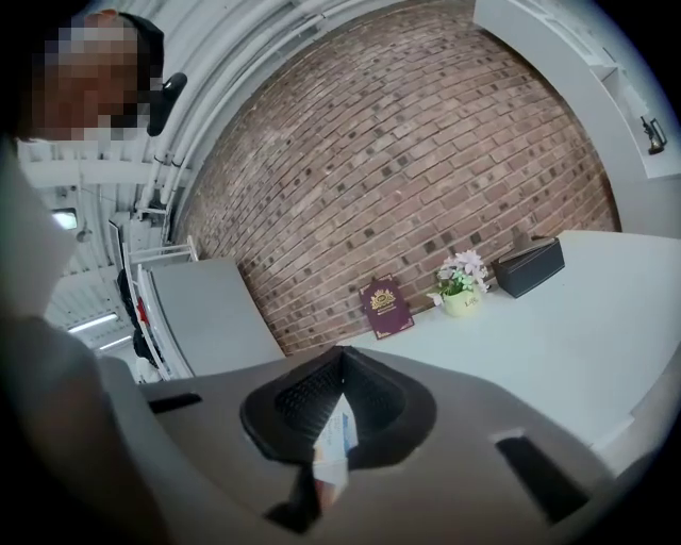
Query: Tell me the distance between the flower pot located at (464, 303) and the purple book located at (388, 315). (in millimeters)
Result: 265 millimeters
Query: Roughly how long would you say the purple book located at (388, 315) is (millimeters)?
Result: 217 millimeters
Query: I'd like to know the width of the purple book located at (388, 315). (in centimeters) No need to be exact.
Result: 15 centimeters
